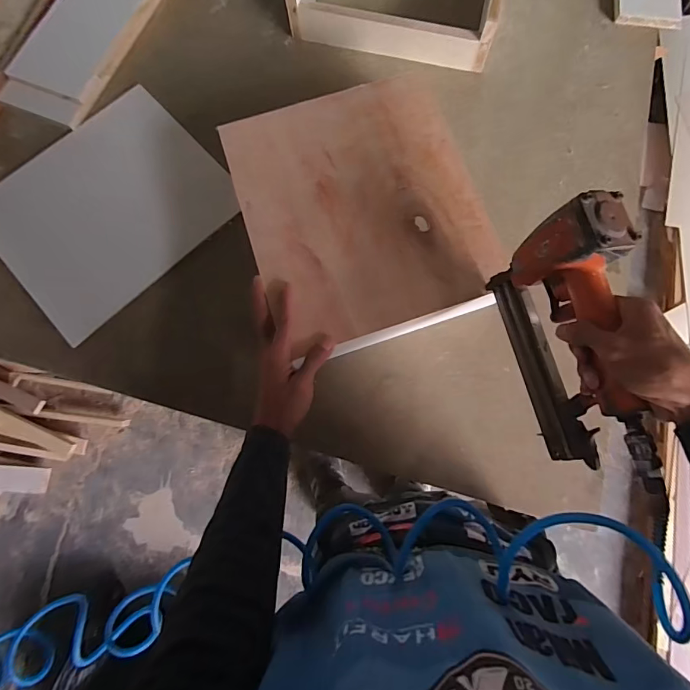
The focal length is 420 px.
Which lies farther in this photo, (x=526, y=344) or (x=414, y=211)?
(x=414, y=211)

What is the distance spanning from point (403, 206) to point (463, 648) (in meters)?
0.452

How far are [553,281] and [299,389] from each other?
29.6 cm

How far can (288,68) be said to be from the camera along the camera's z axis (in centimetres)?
70.6

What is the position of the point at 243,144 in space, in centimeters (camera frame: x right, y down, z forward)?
(-13.4, -27.1, 54.9)

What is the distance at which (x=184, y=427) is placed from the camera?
138.7cm

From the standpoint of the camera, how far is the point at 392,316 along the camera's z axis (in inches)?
20.19

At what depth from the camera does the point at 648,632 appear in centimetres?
121.3

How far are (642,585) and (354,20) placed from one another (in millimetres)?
1541

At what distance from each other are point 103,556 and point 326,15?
1.457m

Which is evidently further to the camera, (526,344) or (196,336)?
(196,336)

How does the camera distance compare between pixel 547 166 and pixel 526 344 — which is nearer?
pixel 526 344

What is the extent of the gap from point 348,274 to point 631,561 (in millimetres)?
1303

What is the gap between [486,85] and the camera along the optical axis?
0.682 metres

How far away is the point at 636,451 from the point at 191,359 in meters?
0.550

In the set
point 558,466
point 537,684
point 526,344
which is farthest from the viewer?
point 558,466

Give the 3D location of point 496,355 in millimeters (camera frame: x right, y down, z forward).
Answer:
(223, 12, 618)

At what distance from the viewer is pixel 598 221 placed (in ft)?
1.150

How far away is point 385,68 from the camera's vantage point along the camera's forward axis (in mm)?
695

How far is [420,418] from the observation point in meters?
0.601

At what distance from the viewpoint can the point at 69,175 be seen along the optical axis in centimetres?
65.6

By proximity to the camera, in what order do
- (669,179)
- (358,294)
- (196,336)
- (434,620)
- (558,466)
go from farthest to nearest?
(669,179) > (196,336) > (558,466) > (358,294) > (434,620)

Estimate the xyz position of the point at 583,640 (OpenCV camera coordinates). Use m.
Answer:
(0.188, 0.229, 0.352)
